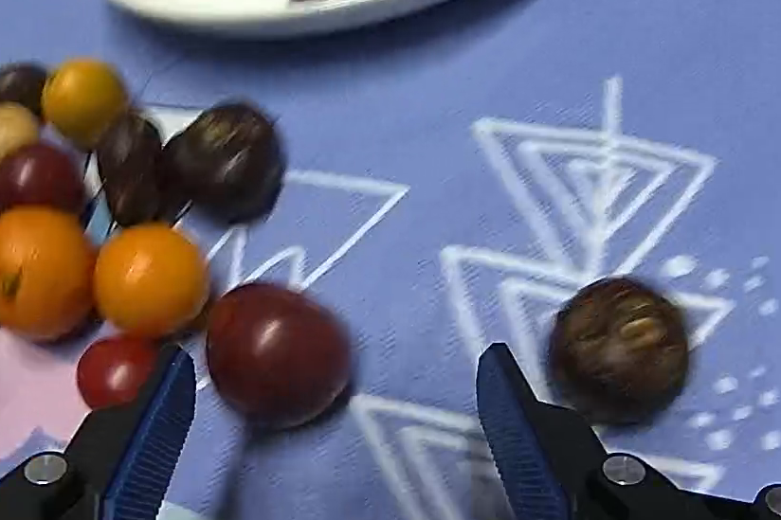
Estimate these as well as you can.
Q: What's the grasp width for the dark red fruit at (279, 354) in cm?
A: 4.0 cm.
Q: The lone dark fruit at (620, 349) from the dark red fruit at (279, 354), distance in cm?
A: 8.5 cm.
